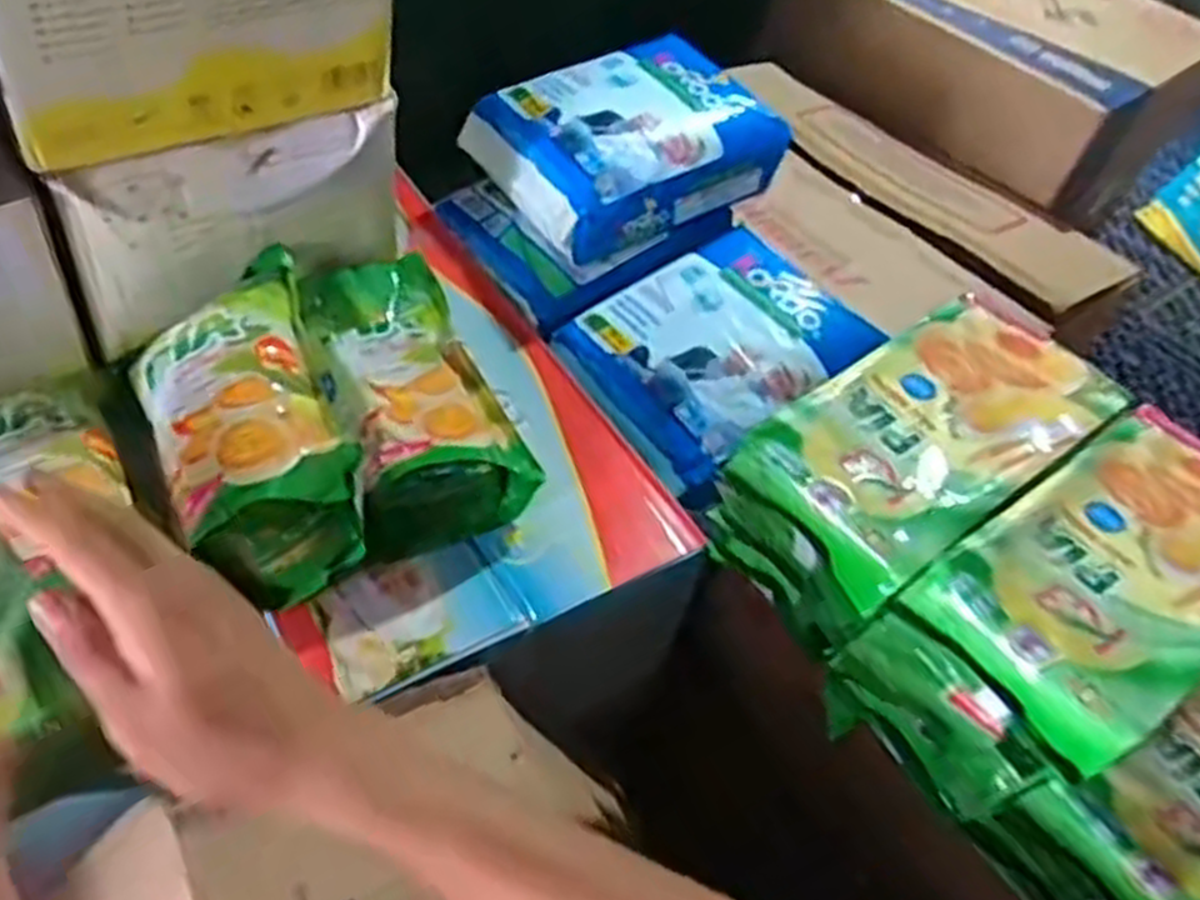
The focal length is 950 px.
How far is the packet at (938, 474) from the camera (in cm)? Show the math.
Endpoints: (755, 585), (1050, 340)
True size ≈ 21.7 cm
Size in pixels = √((1050 - 755)² + (585 - 340)²) = 383 px
Depth = focal length · true size / size in pixels = 950 · 21.7 / 383 = 53.8 cm
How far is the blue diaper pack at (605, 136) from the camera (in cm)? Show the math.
Endpoints: (459, 144), (790, 136)
True size ≈ 28.9 cm
Size in pixels = √((790 - 459)² + (144 - 136)²) = 331 px
Depth = focal length · true size / size in pixels = 950 · 28.9 / 331 = 82.9 cm
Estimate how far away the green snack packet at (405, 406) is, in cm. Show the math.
Endpoints: (383, 261), (463, 540)
True size ≈ 20.8 cm
Size in pixels = √((463 - 383)² + (540 - 261)²) = 290 px
Depth = focal length · true size / size in pixels = 950 · 20.8 / 290 = 68.1 cm
